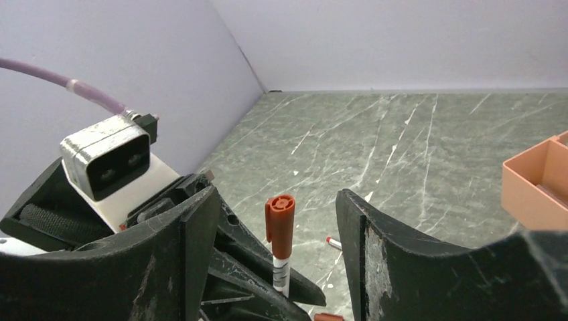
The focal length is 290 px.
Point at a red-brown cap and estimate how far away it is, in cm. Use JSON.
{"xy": [278, 206], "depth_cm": 13.9}
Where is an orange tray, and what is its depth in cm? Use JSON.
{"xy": [535, 170], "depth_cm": 36.8}
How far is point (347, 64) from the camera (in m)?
0.71
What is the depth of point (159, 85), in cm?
72.9
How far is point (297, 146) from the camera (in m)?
0.69
